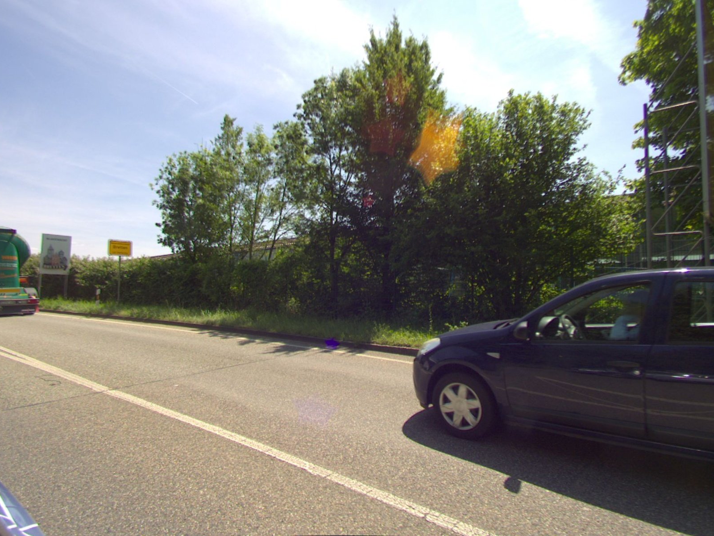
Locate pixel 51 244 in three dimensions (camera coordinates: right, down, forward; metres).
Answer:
(-18.36, -1.40, 26.23)

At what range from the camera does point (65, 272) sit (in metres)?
26.6

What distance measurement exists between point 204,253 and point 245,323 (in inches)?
319

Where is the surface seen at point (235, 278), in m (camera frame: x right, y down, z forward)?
(-4.87, 0.41, 17.76)

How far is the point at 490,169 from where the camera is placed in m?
11.3

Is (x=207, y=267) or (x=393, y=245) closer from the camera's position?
(x=393, y=245)

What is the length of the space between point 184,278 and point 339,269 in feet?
29.2

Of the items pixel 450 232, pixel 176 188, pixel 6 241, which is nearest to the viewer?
pixel 450 232

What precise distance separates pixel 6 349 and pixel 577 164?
13818 millimetres

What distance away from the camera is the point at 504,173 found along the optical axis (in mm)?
10571

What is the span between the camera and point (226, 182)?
1794 centimetres

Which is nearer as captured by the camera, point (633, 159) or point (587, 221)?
point (587, 221)

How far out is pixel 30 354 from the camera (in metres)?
8.98

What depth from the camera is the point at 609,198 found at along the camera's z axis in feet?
34.2

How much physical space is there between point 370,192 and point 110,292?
16312 millimetres

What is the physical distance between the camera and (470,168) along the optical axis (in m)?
12.2

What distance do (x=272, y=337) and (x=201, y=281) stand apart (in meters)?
10.1

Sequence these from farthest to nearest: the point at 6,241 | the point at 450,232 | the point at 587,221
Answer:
the point at 6,241 → the point at 450,232 → the point at 587,221

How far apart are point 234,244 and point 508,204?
1136 cm

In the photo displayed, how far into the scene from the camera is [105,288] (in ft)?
77.9

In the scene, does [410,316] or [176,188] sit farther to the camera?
[176,188]

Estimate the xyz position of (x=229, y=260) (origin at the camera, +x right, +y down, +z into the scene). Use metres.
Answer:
(-5.44, -0.31, 18.84)

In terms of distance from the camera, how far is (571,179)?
11.0m
